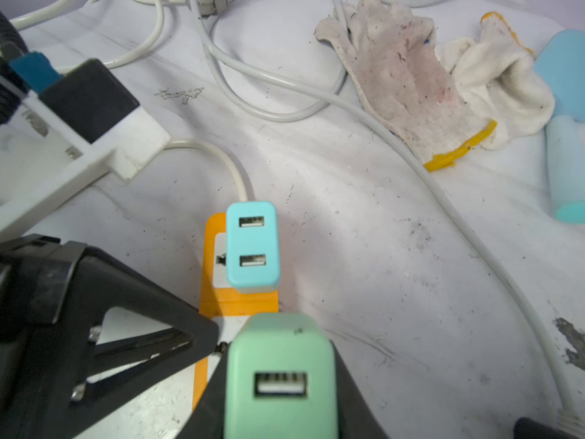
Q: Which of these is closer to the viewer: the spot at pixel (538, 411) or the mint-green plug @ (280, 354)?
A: The mint-green plug @ (280, 354) is closest.
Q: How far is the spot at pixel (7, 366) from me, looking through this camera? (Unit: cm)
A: Around 7.2 cm.
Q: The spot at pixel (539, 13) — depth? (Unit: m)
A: It's 0.311 m away.
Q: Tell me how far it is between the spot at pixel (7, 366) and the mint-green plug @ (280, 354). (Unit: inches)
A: About 3.4 in, straight-line.
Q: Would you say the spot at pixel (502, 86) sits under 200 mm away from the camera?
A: no
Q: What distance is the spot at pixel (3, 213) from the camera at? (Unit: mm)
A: The camera is 84 mm from the spot at pixel (3, 213).
